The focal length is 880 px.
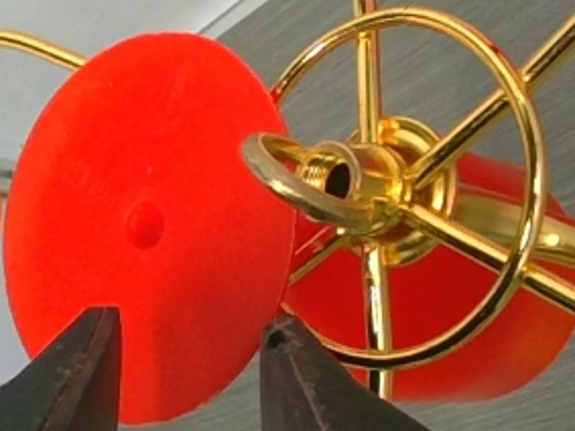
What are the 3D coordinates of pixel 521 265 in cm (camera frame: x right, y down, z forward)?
(3.6, 0.8, 14.2)

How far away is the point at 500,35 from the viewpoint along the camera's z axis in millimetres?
489

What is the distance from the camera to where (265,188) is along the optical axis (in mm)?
155

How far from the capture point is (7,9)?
0.581m

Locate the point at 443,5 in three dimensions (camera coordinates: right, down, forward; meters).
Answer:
(0.088, -0.120, 0.514)

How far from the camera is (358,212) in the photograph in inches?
5.55

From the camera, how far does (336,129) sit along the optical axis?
0.554 metres

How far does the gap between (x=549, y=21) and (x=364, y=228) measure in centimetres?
36.9

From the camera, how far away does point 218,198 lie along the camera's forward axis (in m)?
0.161

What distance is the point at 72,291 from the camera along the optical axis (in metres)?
0.175

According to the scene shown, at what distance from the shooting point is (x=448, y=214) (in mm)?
144

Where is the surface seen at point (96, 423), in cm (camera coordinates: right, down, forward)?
(-2.4, 2.6, 10.8)

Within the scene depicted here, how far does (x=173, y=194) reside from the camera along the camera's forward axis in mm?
166

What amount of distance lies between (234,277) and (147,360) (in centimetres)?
2.5
